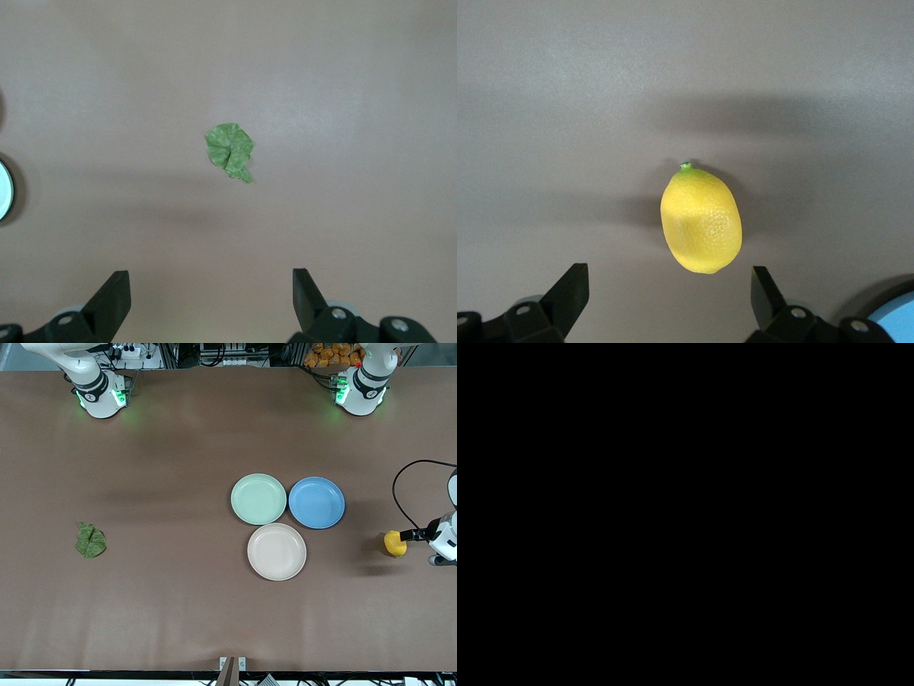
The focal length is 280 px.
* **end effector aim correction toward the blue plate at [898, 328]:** right by 230mm, down by 109mm
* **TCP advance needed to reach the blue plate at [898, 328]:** 115mm
